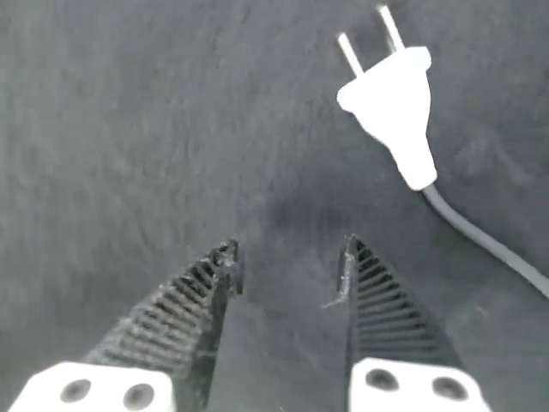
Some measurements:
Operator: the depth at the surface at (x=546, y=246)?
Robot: About 0.130 m.
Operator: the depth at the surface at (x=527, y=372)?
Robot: About 0.150 m.
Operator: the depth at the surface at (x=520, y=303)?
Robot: About 0.139 m.
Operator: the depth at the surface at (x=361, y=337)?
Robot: About 0.087 m.
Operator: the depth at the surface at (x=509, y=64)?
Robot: About 0.111 m.
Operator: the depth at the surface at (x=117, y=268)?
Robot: About 0.144 m.
